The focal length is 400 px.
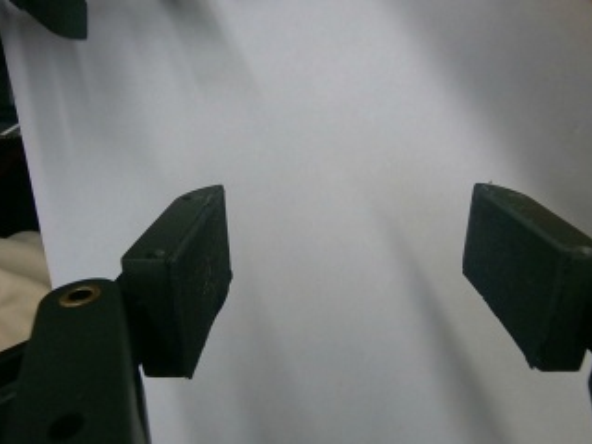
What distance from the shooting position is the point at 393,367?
0.152 meters

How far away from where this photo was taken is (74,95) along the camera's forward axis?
0.254m

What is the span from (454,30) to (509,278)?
150 mm

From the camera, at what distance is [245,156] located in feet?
0.664

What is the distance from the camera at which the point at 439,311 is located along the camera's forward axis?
153 millimetres

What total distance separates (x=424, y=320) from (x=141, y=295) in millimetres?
114

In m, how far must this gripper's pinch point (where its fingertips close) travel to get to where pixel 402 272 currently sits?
0.059

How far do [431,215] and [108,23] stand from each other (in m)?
0.240

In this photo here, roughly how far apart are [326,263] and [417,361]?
5.3 centimetres

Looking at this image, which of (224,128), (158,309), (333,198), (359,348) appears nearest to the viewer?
(158,309)

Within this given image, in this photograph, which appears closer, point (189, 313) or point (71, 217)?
point (189, 313)

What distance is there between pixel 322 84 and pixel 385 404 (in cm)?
14.9

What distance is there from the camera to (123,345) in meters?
0.062

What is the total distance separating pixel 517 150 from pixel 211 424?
6.67 inches

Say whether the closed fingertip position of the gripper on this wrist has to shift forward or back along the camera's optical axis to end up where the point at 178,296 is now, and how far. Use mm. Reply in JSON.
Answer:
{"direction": "back", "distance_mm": 38}

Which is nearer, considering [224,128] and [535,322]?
[535,322]

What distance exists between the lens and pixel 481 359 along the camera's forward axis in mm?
143

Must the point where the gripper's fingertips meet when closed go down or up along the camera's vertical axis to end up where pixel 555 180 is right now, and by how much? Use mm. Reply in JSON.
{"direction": "up", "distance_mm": 23}

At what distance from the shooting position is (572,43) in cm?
17.0

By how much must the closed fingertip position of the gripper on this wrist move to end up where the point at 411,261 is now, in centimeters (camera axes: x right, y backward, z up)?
(3.2, -5.0, -1.0)

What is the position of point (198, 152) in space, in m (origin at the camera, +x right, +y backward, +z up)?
(-0.050, -0.212, 0.036)

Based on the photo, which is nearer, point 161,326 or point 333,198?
point 161,326

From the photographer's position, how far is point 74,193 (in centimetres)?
22.8

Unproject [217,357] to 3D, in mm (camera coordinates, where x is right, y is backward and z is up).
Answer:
(-33, -174, -58)

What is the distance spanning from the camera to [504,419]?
0.135m

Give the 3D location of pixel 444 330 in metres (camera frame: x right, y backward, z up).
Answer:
(0.057, -0.150, -0.041)

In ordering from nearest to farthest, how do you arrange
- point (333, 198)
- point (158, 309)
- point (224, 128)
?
point (158, 309) < point (333, 198) < point (224, 128)
